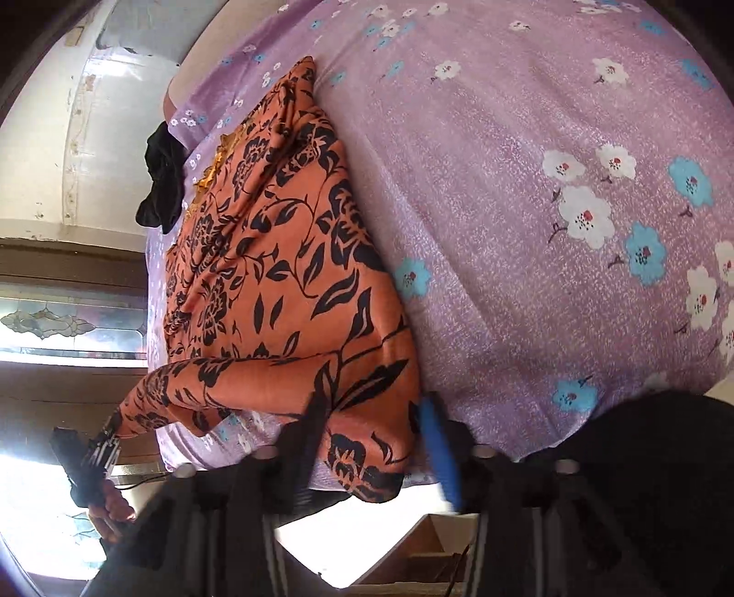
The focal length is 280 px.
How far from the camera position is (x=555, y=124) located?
0.280ft

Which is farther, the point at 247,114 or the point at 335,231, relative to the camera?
the point at 247,114

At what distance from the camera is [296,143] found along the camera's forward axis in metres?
0.202

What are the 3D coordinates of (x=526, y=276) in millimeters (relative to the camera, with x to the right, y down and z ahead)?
(63, -19, 101)

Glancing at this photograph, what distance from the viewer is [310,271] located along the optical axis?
175 mm

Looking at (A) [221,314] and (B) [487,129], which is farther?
(A) [221,314]

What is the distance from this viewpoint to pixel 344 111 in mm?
188

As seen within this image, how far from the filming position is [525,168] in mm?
98

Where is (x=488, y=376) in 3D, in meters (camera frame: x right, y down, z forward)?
(0.050, 0.023, 0.112)

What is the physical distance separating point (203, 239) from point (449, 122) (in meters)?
0.302

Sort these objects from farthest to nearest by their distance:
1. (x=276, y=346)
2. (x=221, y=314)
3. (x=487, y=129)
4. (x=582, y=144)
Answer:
(x=221, y=314)
(x=276, y=346)
(x=487, y=129)
(x=582, y=144)

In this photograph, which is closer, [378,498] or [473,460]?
[473,460]

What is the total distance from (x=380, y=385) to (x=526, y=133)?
141 mm

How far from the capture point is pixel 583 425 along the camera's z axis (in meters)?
0.090

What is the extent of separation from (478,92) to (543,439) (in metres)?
0.185

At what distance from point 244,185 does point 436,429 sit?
0.900 ft

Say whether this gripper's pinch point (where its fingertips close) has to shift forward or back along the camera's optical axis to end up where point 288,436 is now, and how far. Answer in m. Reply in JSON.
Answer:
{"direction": "back", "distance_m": 0.041}

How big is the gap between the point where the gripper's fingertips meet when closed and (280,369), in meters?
0.058

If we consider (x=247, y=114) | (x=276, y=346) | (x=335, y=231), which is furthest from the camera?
(x=247, y=114)

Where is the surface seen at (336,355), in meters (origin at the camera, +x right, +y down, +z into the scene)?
(-0.018, 0.017, 0.143)

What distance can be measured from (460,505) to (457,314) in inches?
3.13

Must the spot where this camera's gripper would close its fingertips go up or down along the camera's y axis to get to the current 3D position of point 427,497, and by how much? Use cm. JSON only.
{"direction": "down", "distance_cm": 35.7}

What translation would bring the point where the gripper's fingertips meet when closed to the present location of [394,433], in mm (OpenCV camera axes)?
(9, 13, -11)

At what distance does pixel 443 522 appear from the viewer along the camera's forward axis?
498 mm

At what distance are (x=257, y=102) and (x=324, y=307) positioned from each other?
16.72 inches

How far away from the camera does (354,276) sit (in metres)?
0.147

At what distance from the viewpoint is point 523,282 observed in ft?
0.335
